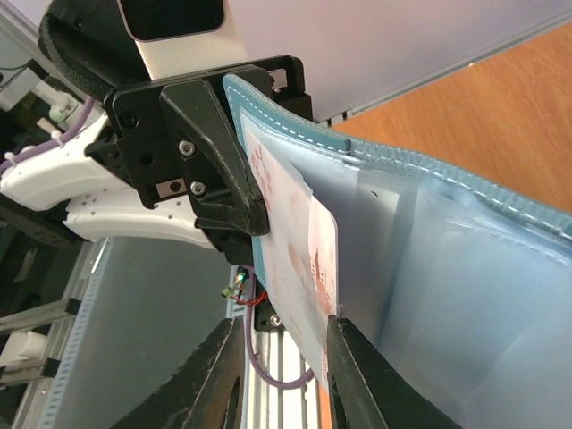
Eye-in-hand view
The camera's distance to the surface at (540,137) comes out to 39.7 cm.
Between the surface at (46,71) and the surface at (55,264), the object deeper in the scene is the surface at (55,264).
The distance separating the surface at (33,255) and the surface at (231,291) is roughly 324.4 cm.
From the camera's viewpoint, the farther of the surface at (231,291) and the surface at (281,78) is the surface at (231,291).
From the viewpoint of this photo, the surface at (19,358) is 68.0 cm away.
Along the camera's viewing axis, the surface at (33,255) is 295.4 cm out.
Between the surface at (540,137) and the surface at (281,78), the distance is 36.3 cm.
